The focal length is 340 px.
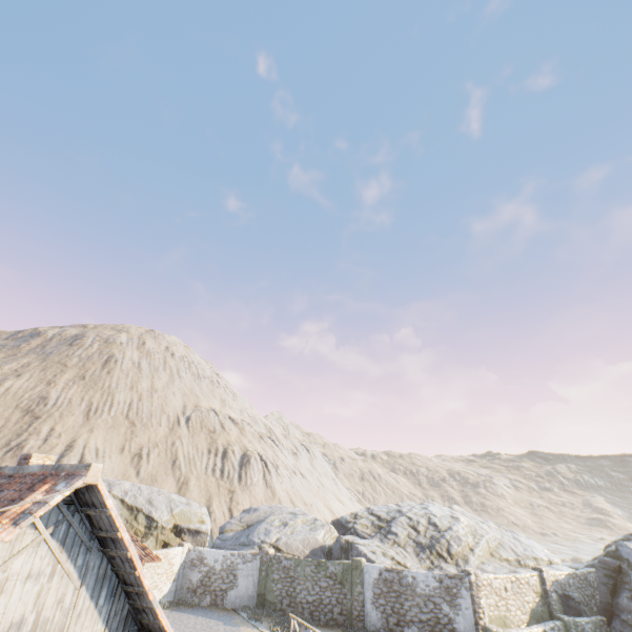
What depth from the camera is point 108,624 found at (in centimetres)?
626

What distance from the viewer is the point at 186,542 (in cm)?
2383

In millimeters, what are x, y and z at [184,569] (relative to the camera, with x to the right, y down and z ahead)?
(-8865, 17134, 22045)

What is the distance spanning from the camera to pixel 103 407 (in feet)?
178

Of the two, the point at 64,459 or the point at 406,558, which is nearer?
the point at 406,558

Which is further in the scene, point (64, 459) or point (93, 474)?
point (64, 459)

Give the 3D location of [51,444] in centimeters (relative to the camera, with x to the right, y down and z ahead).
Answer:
(-3470, 1699, 4278)

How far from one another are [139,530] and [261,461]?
33.9 m

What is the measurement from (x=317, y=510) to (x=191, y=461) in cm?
2098

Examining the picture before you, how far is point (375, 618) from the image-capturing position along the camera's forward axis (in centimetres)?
1777

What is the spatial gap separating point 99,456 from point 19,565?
47907 millimetres

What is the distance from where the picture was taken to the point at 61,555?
19.0ft

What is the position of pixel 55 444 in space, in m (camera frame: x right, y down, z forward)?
(-34.34, 17.09, 43.03)

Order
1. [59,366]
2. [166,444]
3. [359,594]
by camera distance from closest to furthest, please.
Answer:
[359,594] < [166,444] < [59,366]

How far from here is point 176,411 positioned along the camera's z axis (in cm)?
6299

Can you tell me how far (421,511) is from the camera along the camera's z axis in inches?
1190

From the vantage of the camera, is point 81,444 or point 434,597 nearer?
point 434,597

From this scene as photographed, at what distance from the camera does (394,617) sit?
17.5 metres

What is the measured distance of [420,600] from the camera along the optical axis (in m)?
17.4

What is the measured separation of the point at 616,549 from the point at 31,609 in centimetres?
2920

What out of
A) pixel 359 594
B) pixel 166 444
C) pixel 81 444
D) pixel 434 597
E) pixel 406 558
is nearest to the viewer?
pixel 434 597

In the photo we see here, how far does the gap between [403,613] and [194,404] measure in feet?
197

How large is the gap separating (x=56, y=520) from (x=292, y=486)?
55.2 metres
